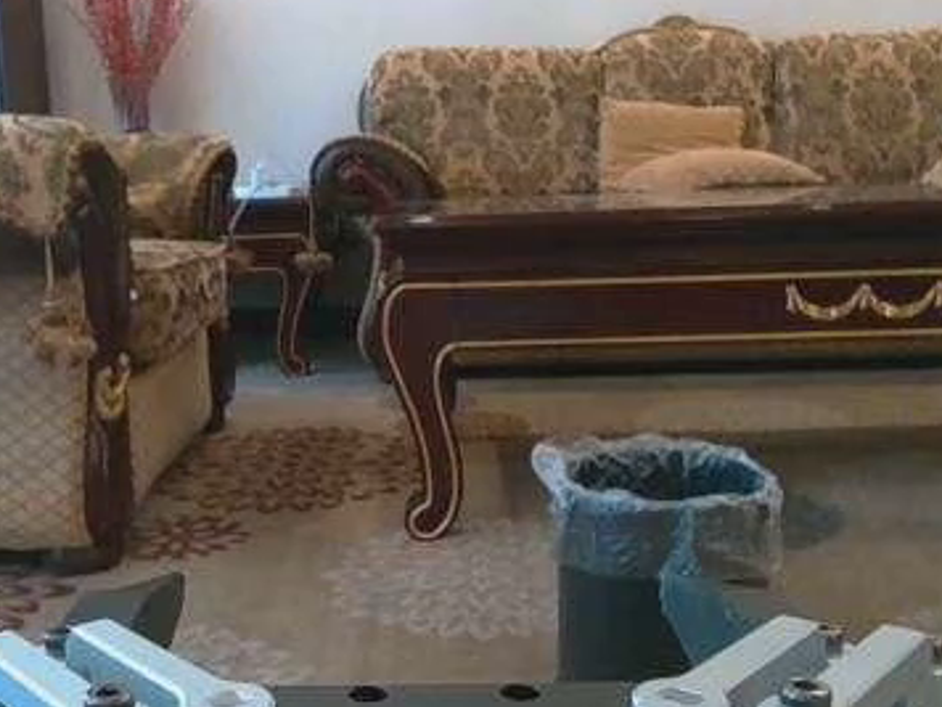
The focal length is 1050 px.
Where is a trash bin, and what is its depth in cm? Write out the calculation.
Pixel: (665, 520)
Edges: (559, 564), (778, 546)
Span in pixels = √((778 - 559)² + (564 - 546)²) = 220 px
Physical span ≈ 21.5 cm
Distance = focal length × physical span / span in pixels = 1050 × 21.5 / 220 = 102.6 cm
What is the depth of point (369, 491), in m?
1.93
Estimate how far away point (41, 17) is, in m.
3.65
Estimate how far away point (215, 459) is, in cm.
218.5
